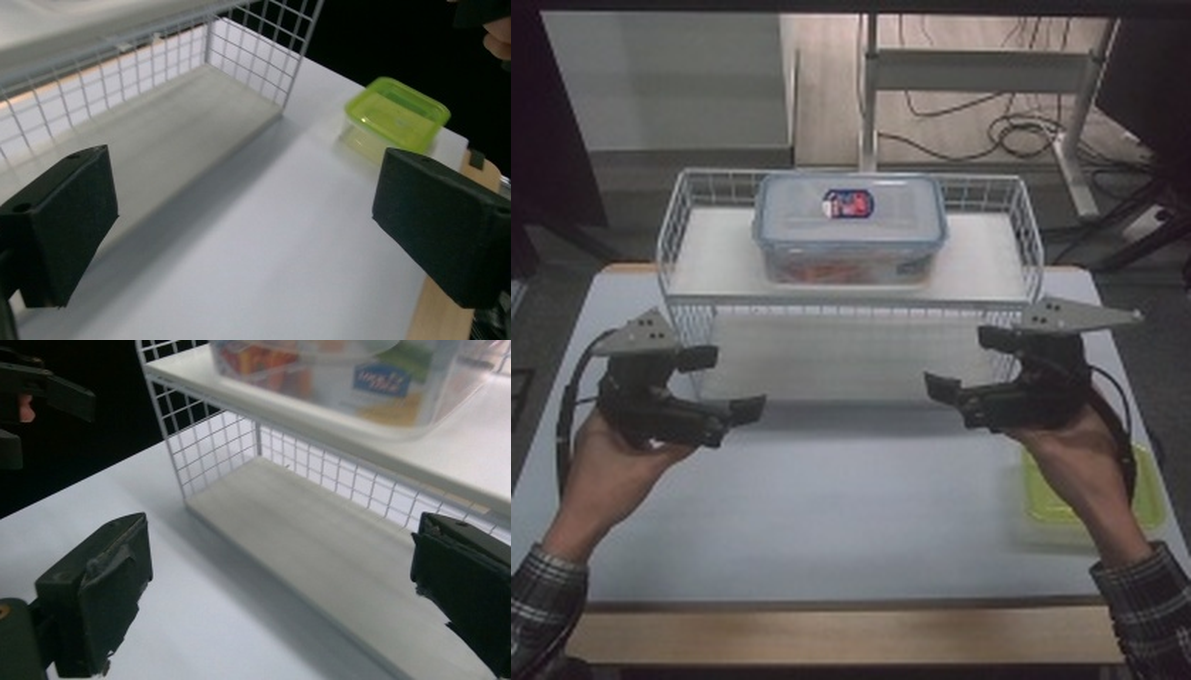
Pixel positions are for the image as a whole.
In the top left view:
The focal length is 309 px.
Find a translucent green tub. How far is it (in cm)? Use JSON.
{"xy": [396, 112], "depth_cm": 44.4}
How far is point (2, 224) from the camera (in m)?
0.06
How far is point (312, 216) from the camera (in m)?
0.34
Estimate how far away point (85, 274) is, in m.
0.27
